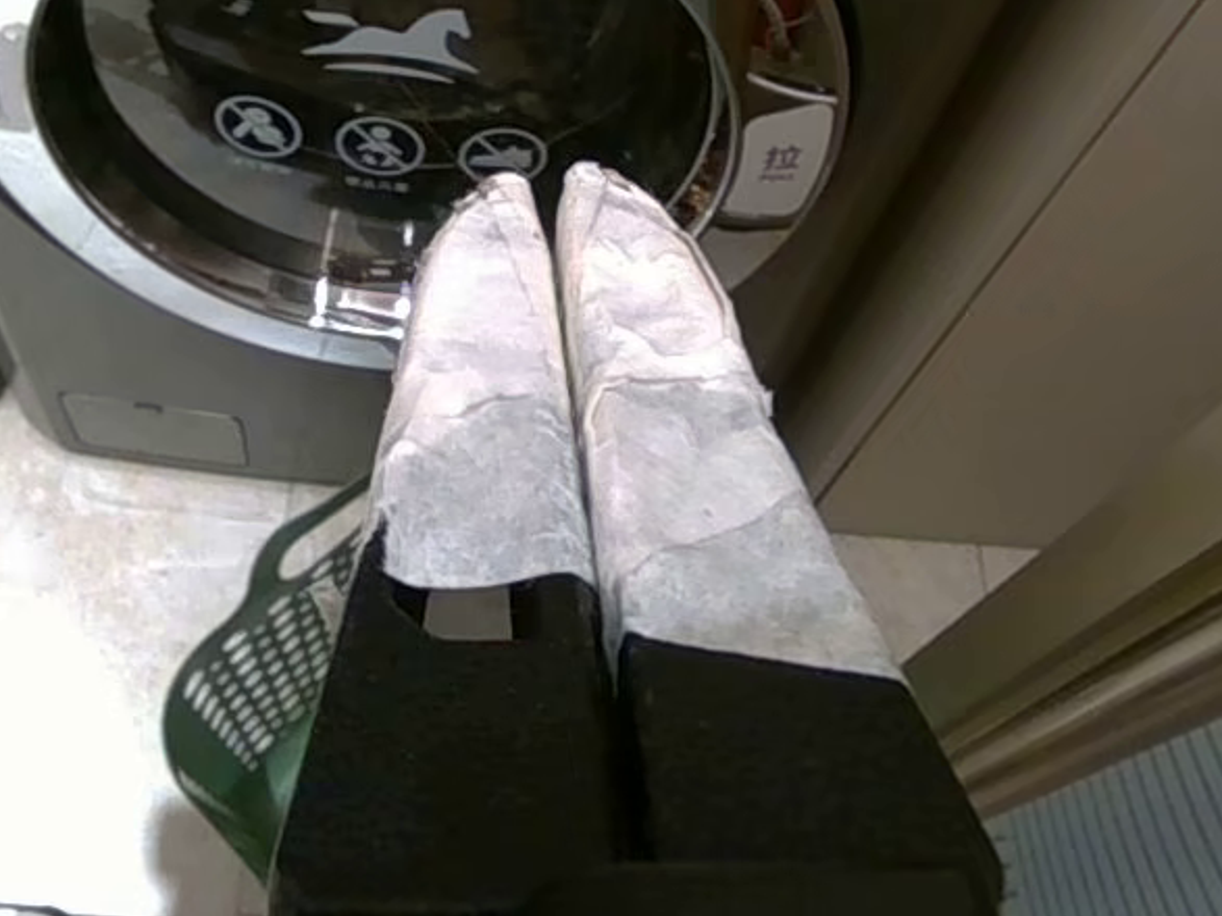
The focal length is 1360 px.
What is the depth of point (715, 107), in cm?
75.3
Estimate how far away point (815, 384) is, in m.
1.122
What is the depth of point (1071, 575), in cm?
50.1
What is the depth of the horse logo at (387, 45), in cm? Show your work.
Actual size ~ 7.7 cm
Edges: (311, 45), (450, 45)
Apparent size = 450 - 311 = 139 px
Depth = focal length * actual size / apparent size = 1360 * 7.7 / 139 = 75.3 cm
